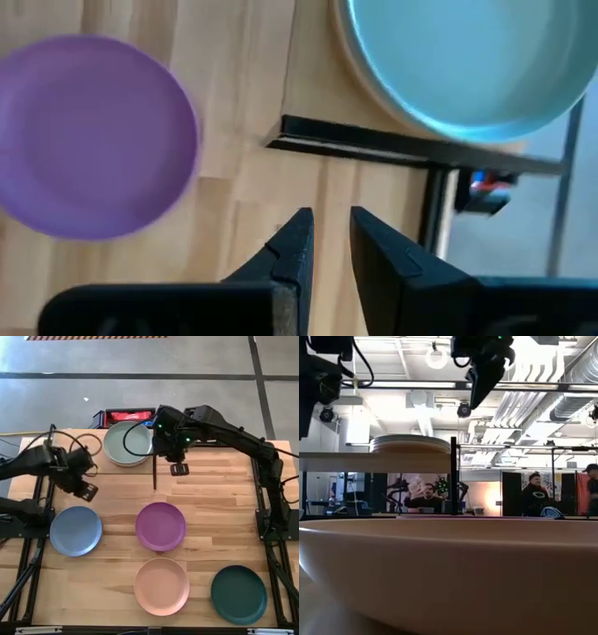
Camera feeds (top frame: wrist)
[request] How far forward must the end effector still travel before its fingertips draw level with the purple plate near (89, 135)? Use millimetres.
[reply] 201
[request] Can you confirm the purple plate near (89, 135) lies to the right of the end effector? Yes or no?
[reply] no
